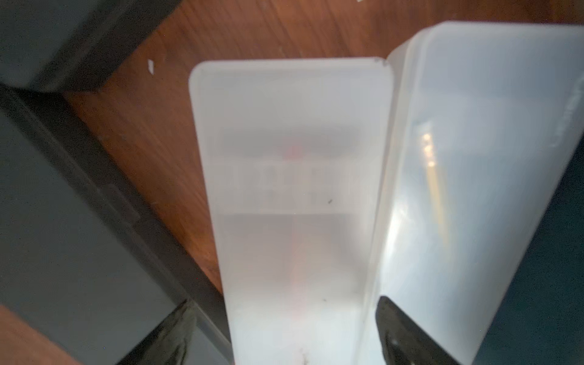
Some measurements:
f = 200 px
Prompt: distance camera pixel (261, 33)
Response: 8.4 centimetres

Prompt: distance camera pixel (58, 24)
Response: 6.2 centimetres

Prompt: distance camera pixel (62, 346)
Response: 10.3 centimetres

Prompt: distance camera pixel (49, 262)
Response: 8.6 centimetres

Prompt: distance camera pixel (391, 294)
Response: 11.8 centimetres

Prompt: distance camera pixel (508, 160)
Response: 9.7 centimetres

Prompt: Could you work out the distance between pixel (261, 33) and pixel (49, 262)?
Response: 12.7 centimetres

